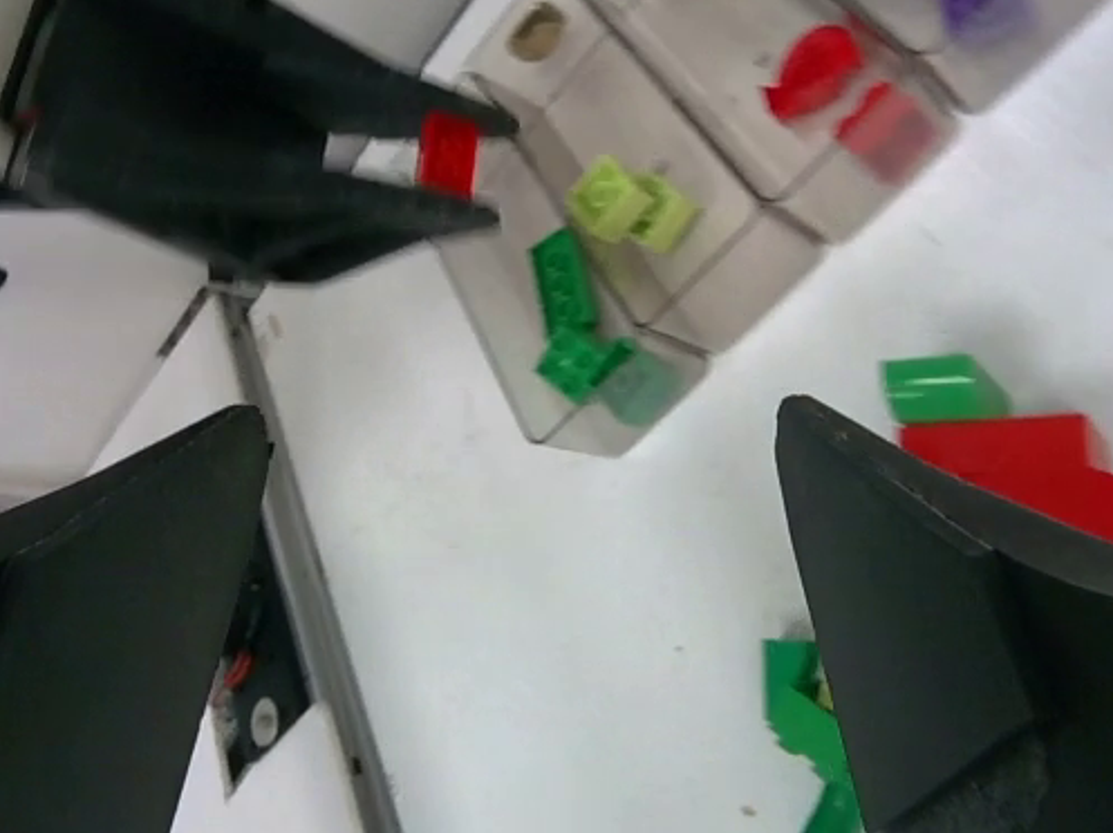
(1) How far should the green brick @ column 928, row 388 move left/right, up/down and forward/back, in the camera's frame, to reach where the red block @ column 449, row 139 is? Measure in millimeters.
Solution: Left: 167 mm, up: 81 mm, back: 42 mm.
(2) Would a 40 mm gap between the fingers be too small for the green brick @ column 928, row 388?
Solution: No.
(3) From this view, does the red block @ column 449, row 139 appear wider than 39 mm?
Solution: No.
